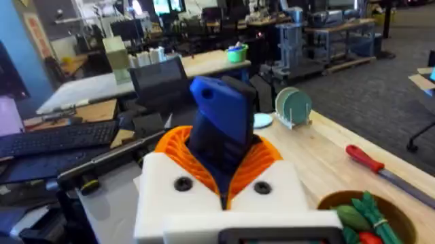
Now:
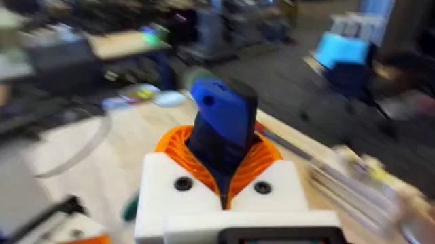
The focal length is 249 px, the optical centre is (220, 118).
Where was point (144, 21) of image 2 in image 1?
[226, 40]
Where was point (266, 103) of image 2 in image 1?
[356, 125]
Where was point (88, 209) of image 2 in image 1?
hidden
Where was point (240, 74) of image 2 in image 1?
[325, 91]
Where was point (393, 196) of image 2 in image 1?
out of view
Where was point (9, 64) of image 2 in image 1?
[116, 82]
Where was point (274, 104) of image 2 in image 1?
[366, 126]
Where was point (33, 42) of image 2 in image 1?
[136, 63]
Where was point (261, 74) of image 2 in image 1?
[349, 92]
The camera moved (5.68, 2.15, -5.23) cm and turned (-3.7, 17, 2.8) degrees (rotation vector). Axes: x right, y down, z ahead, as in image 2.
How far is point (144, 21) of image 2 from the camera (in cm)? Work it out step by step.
In image 1: (226, 40)
Lens distortion: small
With the camera's turn undone = (226, 40) rotated by (3.7, -17, -2.8) degrees = (145, 20)
Parallax in x = 145 - 144 = 1 px, too small to triangulate
Estimated depth ≈ 493.4 cm
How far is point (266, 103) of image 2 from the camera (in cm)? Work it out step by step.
In image 1: (356, 125)
Lens distortion: small
With the camera's turn undone = (356, 125) rotated by (3.7, -17, -2.8) degrees = (271, 105)
Parallax in x = 271 - 266 = 5 px, too small to triangulate
Estimated depth ≈ 295.8 cm
